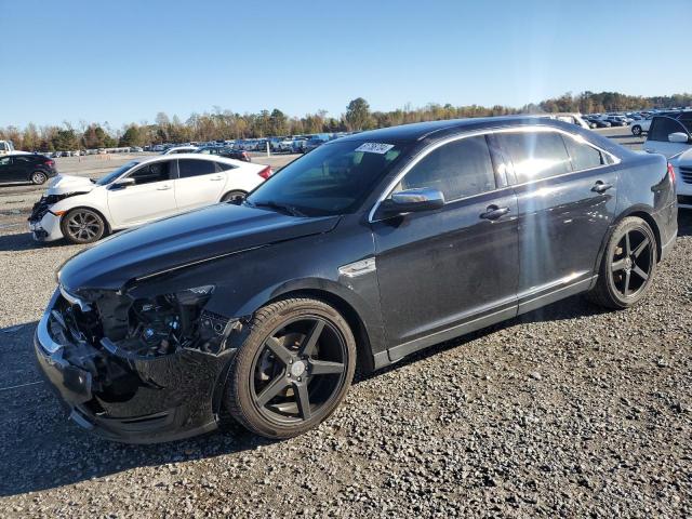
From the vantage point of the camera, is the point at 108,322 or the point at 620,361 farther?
the point at 620,361

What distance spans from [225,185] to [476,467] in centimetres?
871

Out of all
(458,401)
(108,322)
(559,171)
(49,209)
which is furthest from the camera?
(49,209)

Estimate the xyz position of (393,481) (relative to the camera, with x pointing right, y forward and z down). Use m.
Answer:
(0.23, 2.60, 1.10)

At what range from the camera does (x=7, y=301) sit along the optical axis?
606 cm

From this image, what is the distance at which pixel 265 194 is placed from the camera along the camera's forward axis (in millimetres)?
4195

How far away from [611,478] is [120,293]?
2.61 m

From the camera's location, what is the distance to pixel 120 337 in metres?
2.75

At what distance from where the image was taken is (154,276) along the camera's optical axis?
2764 mm

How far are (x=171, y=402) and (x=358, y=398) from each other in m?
1.23

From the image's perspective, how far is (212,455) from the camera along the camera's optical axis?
2930 mm

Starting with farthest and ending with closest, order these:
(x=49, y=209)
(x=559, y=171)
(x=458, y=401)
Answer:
(x=49, y=209)
(x=559, y=171)
(x=458, y=401)

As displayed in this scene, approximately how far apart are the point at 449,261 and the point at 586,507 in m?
1.62

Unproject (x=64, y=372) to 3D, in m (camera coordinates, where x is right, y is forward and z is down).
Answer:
(-1.50, 2.80, 0.60)

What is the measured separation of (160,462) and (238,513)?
69 centimetres

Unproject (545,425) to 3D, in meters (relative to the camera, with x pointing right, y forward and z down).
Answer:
(1.13, 2.98, 0.94)

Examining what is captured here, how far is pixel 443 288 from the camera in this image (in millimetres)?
3469

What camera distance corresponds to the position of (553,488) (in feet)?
8.15

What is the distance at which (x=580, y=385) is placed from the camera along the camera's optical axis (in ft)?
11.2

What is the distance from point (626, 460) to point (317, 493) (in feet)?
5.11

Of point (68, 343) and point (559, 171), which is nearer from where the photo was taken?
point (68, 343)

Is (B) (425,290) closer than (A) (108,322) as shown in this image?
No

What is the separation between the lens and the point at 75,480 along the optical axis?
2.79m
